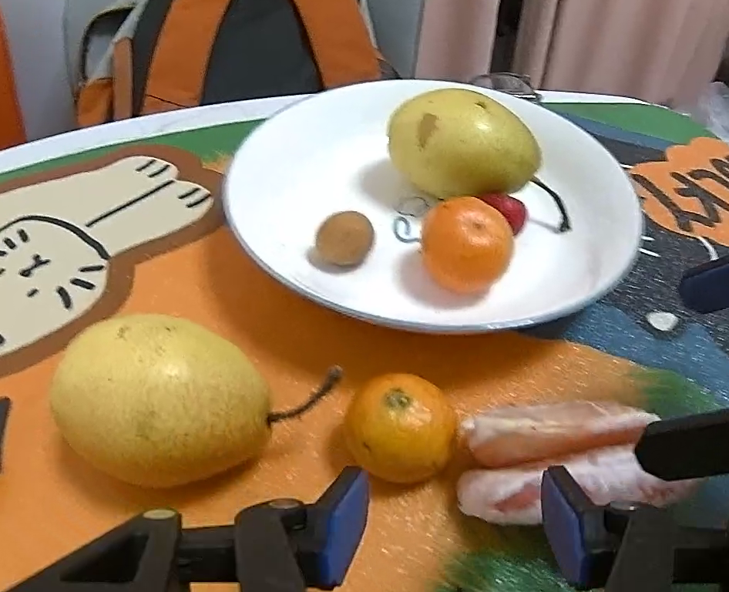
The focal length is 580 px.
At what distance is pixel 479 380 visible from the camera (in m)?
0.242

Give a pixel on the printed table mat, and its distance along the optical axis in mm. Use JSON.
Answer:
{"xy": [101, 284], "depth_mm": 283}

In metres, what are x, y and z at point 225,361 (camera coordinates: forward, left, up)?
(0.191, 0.048, -0.021)

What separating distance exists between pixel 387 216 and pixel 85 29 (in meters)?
0.569

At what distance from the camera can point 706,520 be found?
0.619 feet

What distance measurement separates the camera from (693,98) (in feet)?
5.688

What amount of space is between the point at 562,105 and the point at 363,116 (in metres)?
0.184

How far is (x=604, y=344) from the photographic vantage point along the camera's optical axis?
254mm

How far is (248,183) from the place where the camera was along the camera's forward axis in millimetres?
281

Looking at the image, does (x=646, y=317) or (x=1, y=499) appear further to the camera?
(x=646, y=317)

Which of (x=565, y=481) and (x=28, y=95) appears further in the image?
(x=28, y=95)

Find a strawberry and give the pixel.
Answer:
[508, 207]

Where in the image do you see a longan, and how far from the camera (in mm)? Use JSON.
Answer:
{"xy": [345, 239], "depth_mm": 266}

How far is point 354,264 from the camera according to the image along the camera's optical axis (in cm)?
27.3

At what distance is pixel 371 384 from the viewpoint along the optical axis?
20.3 centimetres

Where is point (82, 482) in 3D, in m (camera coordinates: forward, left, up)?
(0.207, 0.119, -0.073)

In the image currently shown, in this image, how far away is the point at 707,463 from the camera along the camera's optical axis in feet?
0.401

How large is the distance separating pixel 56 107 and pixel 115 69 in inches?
15.47

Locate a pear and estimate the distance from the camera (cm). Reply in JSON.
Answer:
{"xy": [462, 142], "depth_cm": 27.2}

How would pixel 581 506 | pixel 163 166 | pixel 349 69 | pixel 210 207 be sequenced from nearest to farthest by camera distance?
1. pixel 581 506
2. pixel 210 207
3. pixel 163 166
4. pixel 349 69

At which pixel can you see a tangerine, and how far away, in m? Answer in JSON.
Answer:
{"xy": [466, 243], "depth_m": 0.244}

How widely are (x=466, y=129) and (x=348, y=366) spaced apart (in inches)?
5.04
